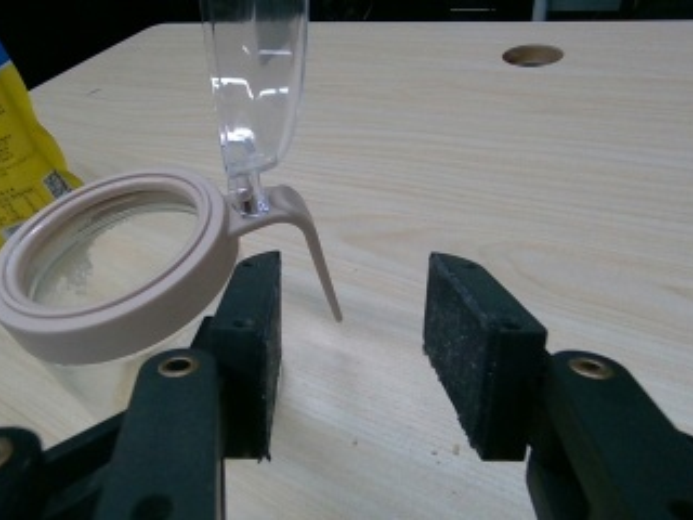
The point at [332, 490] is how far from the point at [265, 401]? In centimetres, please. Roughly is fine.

My estimate is 12 centimetres.

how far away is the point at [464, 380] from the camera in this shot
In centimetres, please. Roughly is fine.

The point at [464, 380] sits about 9 centimetres away.

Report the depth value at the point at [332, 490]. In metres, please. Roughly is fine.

Looks like 0.17 metres.

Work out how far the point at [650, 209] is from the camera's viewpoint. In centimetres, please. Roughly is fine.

I'd estimate 26 centimetres.

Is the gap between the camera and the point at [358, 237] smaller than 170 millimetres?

No

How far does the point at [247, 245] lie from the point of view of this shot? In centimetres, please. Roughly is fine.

Roughly 28 centimetres from the viewpoint.

